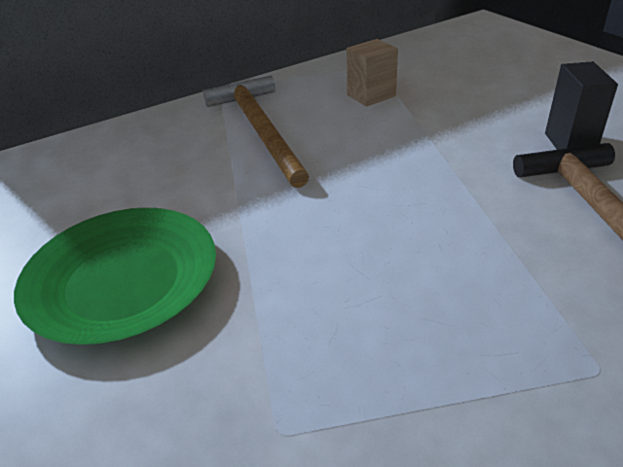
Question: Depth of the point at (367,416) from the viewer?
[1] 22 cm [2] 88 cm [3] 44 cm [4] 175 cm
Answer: [3] 44 cm

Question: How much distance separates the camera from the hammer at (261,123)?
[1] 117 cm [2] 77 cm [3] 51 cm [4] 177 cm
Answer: [2] 77 cm

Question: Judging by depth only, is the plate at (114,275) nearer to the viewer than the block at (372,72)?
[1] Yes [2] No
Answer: [1] Yes

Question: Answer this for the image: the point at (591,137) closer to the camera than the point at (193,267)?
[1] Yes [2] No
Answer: [2] No

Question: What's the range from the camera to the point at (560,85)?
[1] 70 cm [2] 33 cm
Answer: [1] 70 cm

